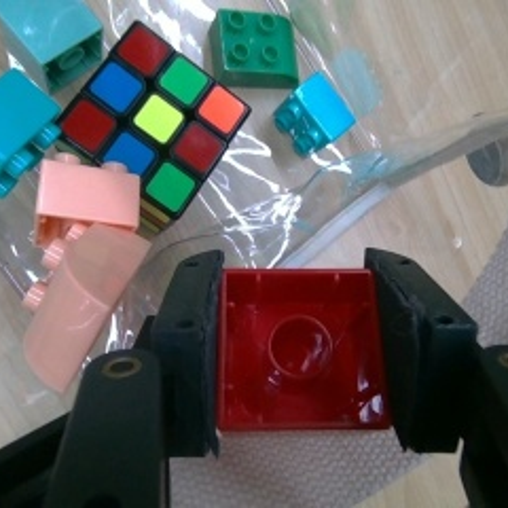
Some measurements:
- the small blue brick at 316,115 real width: 32 millimetres
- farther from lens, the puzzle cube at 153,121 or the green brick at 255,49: the green brick
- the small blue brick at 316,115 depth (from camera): 226 millimetres
